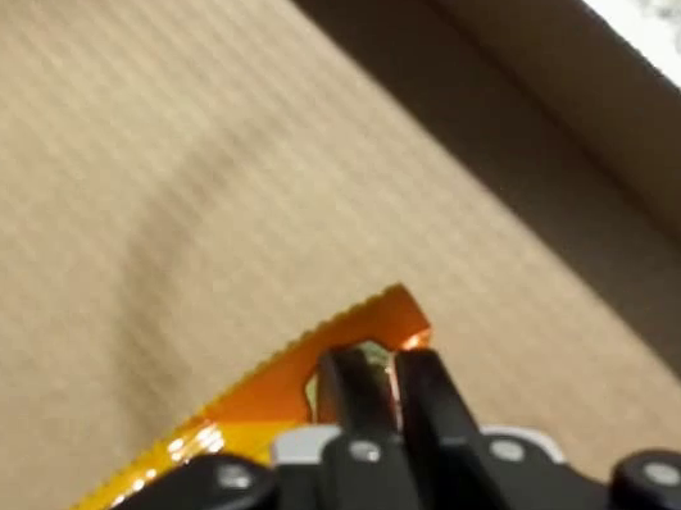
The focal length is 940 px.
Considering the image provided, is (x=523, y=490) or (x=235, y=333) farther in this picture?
(x=235, y=333)

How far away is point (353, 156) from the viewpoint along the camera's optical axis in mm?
292

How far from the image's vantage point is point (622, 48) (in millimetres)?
274

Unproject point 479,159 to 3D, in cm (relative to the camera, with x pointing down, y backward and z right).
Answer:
(-2.9, -30.1, 4.2)

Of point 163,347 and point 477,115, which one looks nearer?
point 163,347

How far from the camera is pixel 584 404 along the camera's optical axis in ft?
0.937

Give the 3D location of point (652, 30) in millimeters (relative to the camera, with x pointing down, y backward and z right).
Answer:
(-73, -332, 101)

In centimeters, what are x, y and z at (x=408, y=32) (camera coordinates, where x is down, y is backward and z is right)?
(-7.0, -30.9, 2.0)

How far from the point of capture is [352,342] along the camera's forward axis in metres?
0.173

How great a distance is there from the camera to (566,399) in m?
0.285

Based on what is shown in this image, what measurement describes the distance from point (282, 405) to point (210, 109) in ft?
0.461

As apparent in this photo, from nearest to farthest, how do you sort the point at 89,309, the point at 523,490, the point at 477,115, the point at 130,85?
the point at 523,490, the point at 89,309, the point at 130,85, the point at 477,115

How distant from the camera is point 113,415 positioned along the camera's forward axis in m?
0.253

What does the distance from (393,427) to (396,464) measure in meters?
0.018

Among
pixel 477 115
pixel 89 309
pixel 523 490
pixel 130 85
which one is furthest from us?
pixel 477 115

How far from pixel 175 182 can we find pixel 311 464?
0.162 meters

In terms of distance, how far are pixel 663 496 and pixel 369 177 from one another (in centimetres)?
18.0

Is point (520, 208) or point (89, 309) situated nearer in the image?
point (89, 309)

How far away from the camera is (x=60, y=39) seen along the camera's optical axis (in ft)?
0.925

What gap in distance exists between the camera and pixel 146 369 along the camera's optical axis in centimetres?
25.9

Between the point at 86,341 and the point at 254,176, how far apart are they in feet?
0.232

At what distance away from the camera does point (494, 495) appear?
0.124 meters

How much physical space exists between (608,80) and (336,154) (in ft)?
0.260
